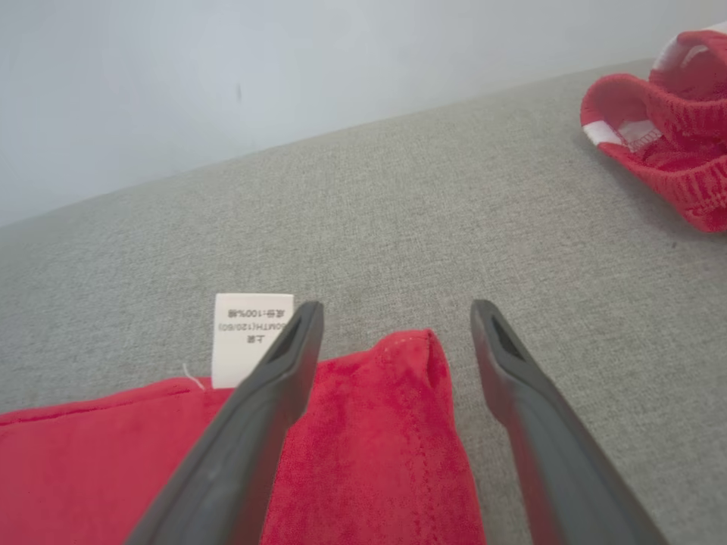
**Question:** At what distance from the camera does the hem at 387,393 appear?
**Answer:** I'd estimate 127 millimetres.

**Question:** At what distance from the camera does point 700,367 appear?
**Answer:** I'd estimate 101 millimetres.

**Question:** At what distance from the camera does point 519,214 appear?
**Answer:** I'd estimate 164 millimetres.

